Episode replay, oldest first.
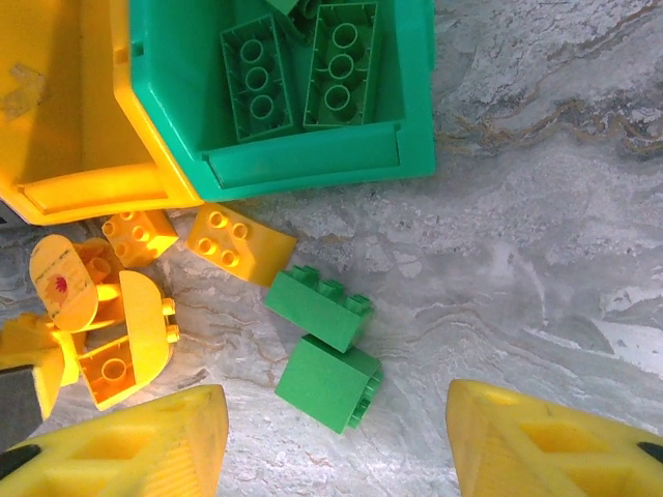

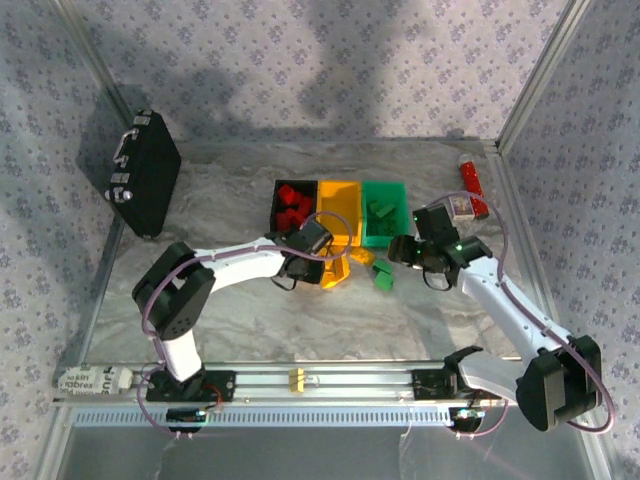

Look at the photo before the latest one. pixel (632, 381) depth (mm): 182
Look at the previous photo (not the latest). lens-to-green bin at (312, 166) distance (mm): 189
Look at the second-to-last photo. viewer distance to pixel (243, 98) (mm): 224
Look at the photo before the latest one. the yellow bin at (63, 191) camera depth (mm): 226
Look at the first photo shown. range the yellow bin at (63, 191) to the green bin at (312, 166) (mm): 148
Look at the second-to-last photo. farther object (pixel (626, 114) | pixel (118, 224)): pixel (118, 224)
